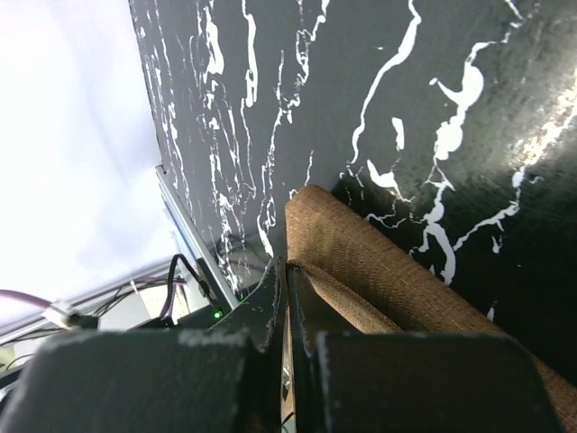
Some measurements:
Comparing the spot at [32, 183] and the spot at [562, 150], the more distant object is the spot at [32, 183].
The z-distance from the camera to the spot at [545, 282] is 9.6 cm.
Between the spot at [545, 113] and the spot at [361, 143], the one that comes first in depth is the spot at [545, 113].
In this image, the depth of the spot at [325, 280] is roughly 13.9 cm.
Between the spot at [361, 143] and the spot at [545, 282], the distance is 7.8 cm.
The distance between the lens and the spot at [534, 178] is 8.9 cm.
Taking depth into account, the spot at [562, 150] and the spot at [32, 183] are 63.9 cm apart.
